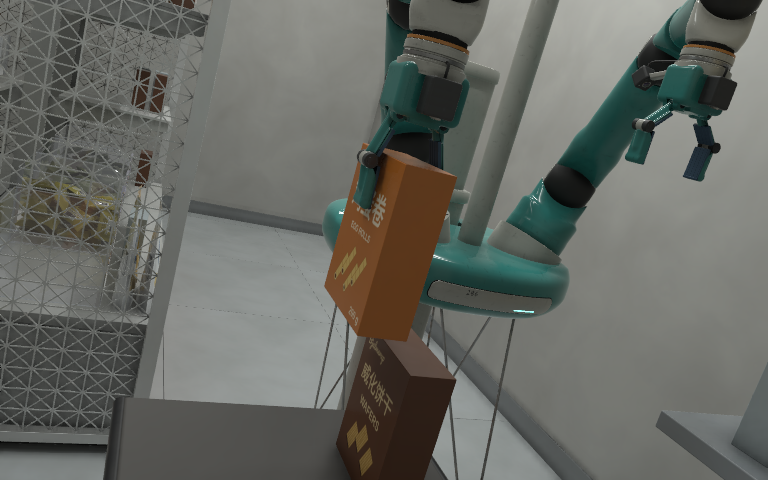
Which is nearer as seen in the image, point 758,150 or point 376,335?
point 376,335

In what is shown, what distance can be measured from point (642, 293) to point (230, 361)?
4.916 ft

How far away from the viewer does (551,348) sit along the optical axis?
7.518ft

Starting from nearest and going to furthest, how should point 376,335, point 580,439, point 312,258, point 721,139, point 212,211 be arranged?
point 376,335 < point 721,139 < point 580,439 < point 312,258 < point 212,211

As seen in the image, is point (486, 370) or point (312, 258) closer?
point (486, 370)

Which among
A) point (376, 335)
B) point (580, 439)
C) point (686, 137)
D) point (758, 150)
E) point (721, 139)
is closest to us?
point (376, 335)

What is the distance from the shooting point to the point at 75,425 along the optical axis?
158.9cm

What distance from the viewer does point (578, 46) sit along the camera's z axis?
2449mm

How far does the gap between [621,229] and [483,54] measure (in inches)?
57.71

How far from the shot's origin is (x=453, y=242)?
1.19 m

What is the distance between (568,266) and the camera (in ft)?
7.49

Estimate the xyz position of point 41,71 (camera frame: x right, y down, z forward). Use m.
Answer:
(-1.333, -0.656, 2.324)

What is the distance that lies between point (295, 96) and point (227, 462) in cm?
383.1

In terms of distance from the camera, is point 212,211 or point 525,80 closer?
point 525,80

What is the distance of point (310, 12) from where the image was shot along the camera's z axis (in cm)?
411.6

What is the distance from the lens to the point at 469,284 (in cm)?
108.6

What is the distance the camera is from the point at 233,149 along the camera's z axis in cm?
421.6

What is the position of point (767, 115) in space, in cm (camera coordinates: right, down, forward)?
(106.1, -34.5, 165.3)

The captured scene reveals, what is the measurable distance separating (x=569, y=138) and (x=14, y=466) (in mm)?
2132

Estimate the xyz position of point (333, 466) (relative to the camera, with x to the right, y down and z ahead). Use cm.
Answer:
(-6.0, 26.9, 71.1)

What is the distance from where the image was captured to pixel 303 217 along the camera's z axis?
454.0 centimetres

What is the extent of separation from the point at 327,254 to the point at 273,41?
1.51 m

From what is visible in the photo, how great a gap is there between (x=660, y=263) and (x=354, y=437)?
1.51 m
